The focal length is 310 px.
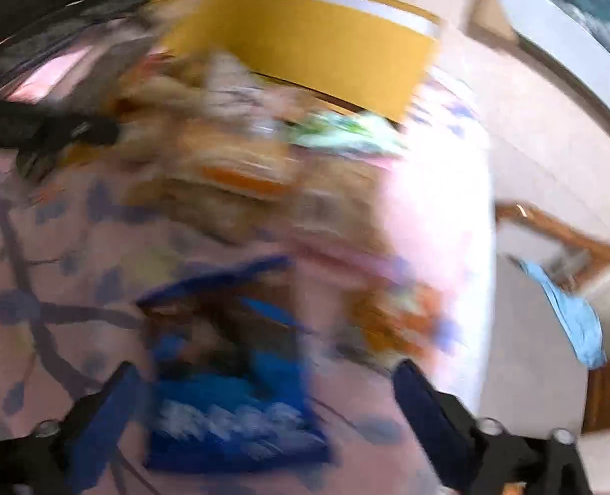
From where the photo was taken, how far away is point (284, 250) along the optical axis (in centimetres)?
19.8

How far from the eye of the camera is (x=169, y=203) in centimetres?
18.9

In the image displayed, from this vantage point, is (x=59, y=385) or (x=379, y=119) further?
(x=379, y=119)

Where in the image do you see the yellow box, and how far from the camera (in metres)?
(307, 50), 0.266 metres

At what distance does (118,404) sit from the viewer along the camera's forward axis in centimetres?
7.6

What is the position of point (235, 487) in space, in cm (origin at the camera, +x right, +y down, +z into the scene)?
(-3.1, 11.8, 11.5)

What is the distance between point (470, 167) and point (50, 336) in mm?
412

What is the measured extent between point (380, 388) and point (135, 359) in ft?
0.461

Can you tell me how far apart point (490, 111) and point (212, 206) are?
1.962 ft

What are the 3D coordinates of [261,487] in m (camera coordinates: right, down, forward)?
(-0.018, 0.119, 0.118)

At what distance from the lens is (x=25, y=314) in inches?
5.42

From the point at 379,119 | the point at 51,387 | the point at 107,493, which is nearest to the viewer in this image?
the point at 107,493

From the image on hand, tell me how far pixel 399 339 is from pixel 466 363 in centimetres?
5.8

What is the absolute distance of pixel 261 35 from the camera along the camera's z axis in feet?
0.887

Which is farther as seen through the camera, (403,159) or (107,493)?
(403,159)

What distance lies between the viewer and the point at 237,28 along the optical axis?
272 millimetres

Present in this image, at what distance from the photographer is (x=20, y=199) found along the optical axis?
0.189m

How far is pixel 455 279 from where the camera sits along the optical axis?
0.216 m
